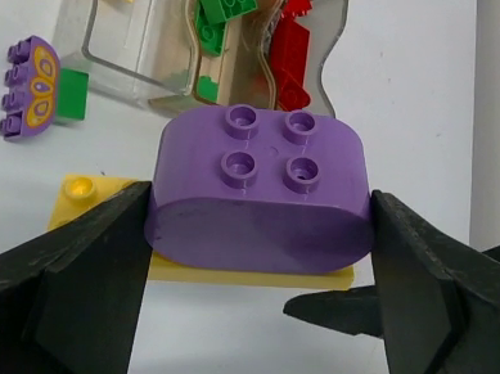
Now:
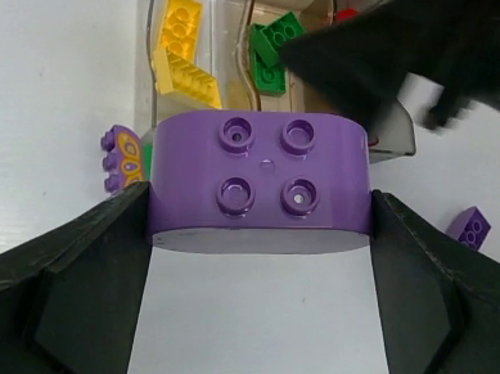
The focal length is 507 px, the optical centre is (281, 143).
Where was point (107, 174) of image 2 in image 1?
[8, 89]
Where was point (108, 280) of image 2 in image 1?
on the gripper
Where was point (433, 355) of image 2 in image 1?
on the gripper
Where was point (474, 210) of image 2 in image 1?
hidden
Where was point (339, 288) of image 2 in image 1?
hidden
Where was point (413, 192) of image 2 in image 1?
hidden
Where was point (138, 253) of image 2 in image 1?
on the gripper
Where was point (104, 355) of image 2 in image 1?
on the gripper
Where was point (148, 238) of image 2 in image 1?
on the gripper
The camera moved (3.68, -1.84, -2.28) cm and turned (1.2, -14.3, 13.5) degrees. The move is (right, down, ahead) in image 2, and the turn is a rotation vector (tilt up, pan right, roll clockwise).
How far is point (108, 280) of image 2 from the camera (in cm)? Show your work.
Same point in image 1: it moves with the camera, so can't triangulate
Depth by eye ≈ 10.9 cm
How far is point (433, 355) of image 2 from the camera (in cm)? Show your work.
Same point in image 1: it moves with the camera, so can't triangulate
Depth by eye ≈ 8.4 cm
